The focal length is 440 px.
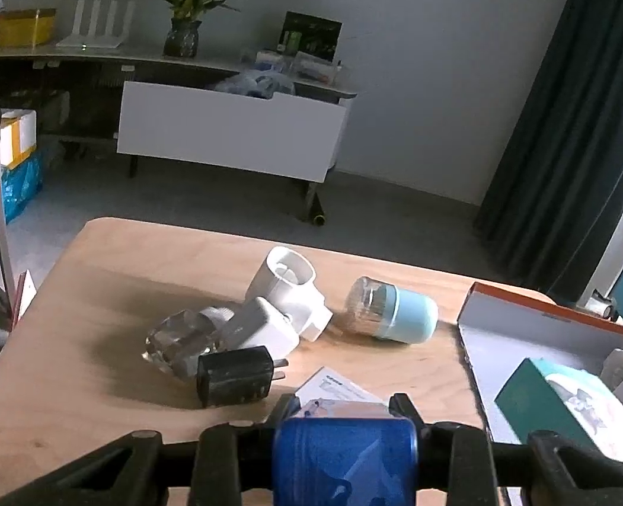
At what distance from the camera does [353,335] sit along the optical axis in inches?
14.37

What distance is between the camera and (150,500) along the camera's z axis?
7.1cm

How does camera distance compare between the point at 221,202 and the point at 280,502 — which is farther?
the point at 221,202

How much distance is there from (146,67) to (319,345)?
42.50 inches

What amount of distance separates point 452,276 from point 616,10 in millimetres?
1259

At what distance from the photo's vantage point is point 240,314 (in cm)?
29.1

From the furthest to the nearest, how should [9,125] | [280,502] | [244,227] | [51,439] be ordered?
[244,227] > [9,125] > [51,439] > [280,502]

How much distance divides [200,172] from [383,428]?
1.528 m

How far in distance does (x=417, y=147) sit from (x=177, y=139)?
92.5 cm

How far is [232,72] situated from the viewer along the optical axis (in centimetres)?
113.6

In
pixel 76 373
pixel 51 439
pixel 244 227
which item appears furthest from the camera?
pixel 244 227

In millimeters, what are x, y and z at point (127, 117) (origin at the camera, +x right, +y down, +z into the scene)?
(-485, -366, 1059)

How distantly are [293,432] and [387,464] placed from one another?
0.022m

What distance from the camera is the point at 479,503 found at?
0.201ft

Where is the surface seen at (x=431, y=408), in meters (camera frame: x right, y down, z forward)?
(0.089, 0.115, 0.307)

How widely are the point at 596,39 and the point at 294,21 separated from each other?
0.986 m

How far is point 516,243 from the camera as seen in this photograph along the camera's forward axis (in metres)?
1.407

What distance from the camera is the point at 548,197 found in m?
1.275

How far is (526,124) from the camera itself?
144.5 centimetres

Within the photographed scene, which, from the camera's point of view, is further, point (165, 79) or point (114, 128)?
point (114, 128)

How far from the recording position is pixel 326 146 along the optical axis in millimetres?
1172

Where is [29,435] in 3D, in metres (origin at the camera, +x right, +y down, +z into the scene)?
(-0.170, 0.101, 0.207)

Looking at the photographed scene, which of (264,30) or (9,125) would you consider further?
(264,30)
